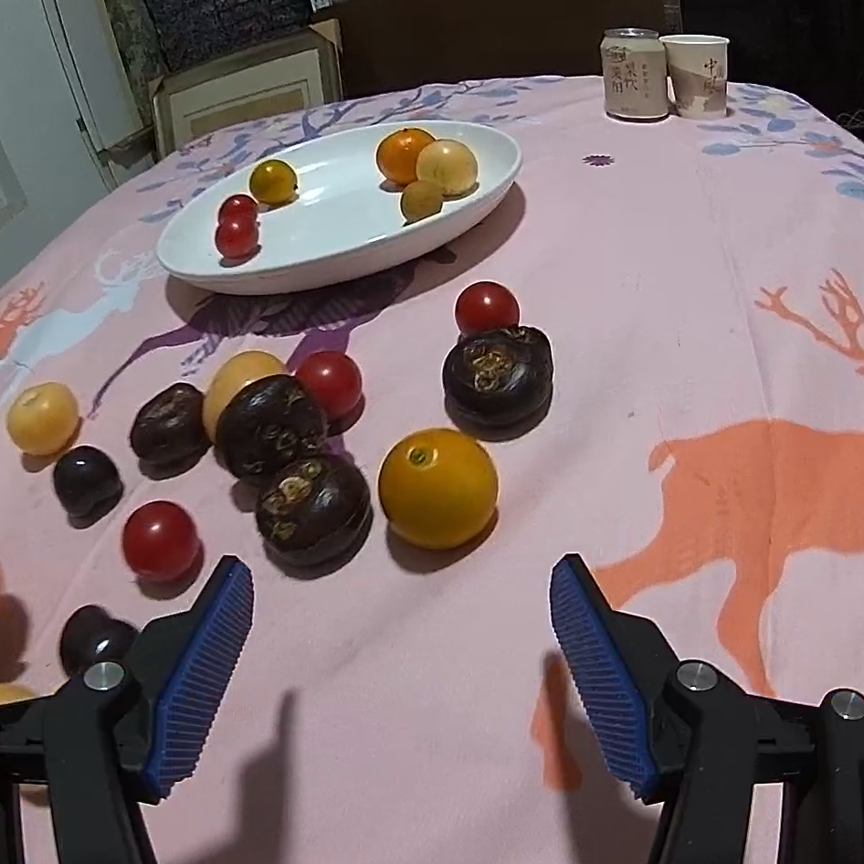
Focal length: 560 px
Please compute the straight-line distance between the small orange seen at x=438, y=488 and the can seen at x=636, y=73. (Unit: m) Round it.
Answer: 0.48 m
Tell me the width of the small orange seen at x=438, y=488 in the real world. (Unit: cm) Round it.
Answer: 4 cm
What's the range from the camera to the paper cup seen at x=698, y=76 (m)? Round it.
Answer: 0.41 m
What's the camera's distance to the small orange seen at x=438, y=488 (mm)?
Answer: 163 mm
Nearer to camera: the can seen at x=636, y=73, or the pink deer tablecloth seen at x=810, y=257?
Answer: the pink deer tablecloth
